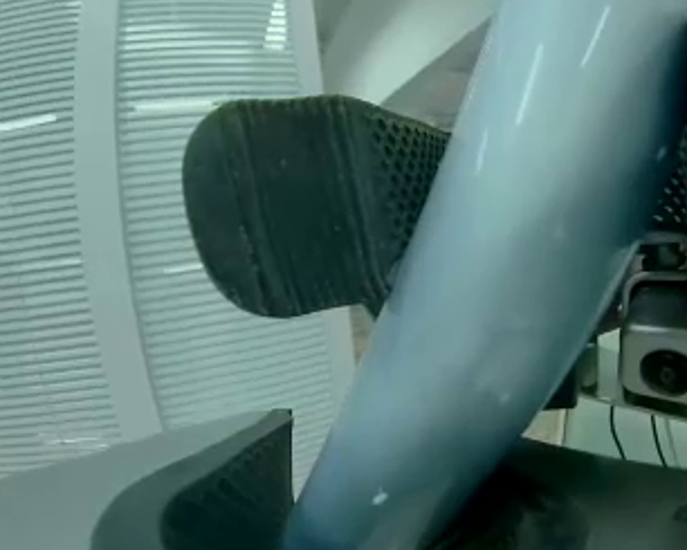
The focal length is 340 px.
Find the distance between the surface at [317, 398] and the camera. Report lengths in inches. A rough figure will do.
31 in.
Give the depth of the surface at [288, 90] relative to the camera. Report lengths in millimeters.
698 mm.
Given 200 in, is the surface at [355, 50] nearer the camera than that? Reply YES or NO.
YES.
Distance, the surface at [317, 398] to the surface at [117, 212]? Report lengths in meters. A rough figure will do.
0.60 m.
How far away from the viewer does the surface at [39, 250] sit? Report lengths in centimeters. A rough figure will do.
53 cm.
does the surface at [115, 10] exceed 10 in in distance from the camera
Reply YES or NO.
YES.
